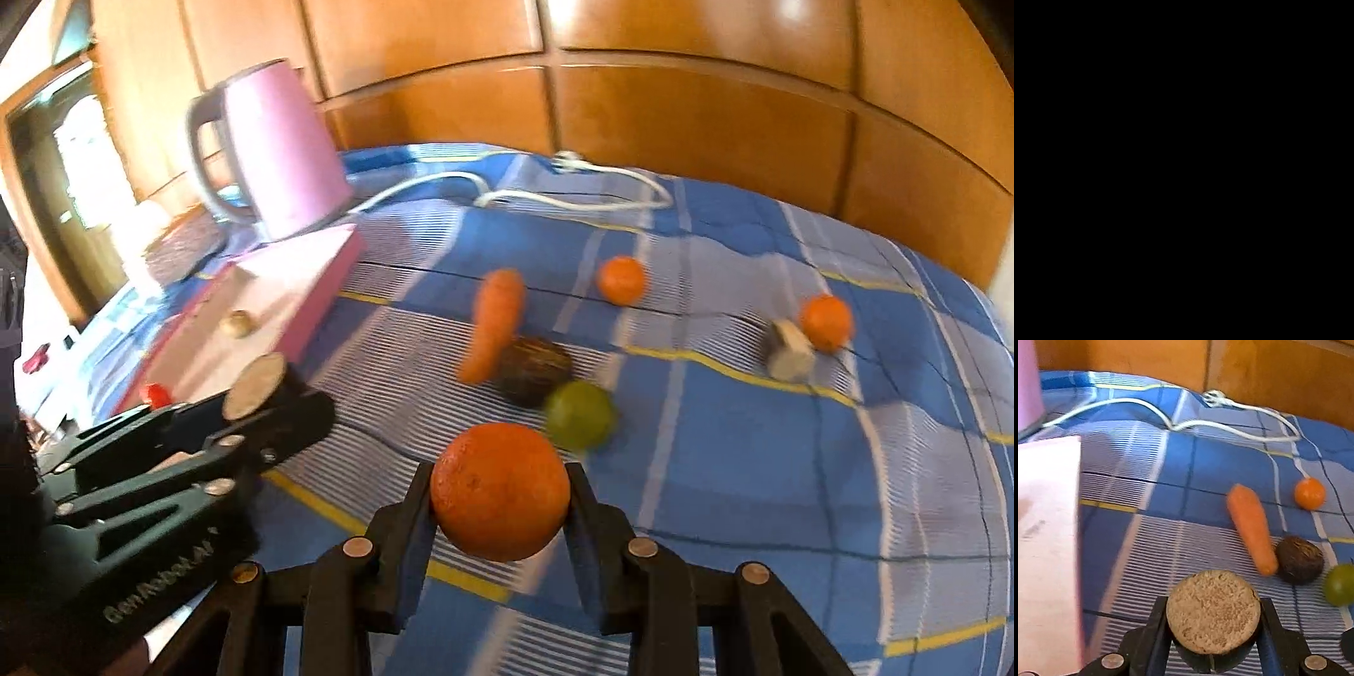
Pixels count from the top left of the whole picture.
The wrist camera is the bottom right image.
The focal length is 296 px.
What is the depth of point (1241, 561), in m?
0.23
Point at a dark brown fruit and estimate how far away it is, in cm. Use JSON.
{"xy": [1299, 559], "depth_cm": 21.3}
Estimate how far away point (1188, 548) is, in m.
0.23
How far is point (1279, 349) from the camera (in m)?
0.43
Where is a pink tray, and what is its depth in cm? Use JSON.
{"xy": [1033, 500], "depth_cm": 23.9}
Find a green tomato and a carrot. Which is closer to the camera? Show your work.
Green tomato: pixel (1345, 585), depth ≈ 19.5 cm
Carrot: pixel (1251, 528), depth ≈ 23.3 cm
Comparison: 19.5 < 23.3
Answer: green tomato
